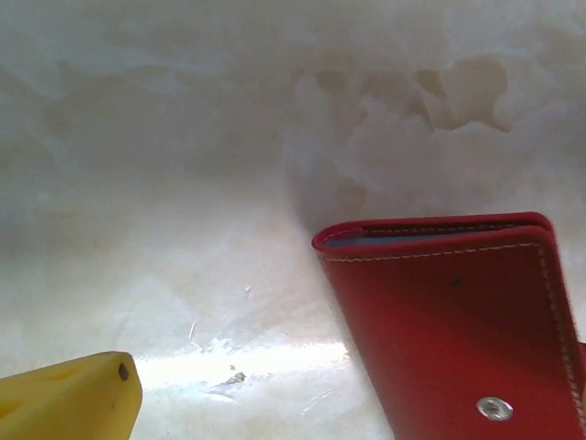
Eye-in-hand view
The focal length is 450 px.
* **end effector tip to the small red folding wallet distance:** 2.9 centimeters
